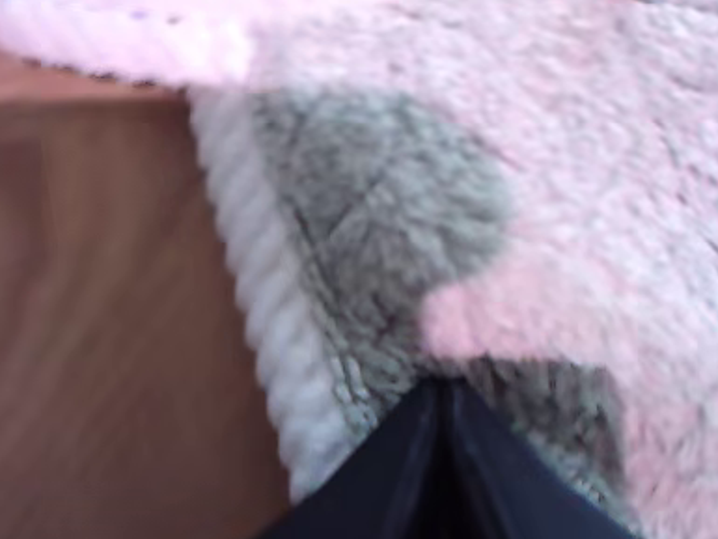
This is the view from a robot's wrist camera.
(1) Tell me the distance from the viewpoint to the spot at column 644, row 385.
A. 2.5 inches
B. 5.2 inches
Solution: B.
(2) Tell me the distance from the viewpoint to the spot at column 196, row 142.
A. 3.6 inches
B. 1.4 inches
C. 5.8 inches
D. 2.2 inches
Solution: C.
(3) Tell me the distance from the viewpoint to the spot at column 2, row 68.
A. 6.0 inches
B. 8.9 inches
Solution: A.
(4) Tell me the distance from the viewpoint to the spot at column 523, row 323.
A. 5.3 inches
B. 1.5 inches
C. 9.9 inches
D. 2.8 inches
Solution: A.
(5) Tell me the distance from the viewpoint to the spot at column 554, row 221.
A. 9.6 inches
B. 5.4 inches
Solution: B.
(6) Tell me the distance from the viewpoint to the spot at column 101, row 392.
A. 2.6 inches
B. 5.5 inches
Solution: B.
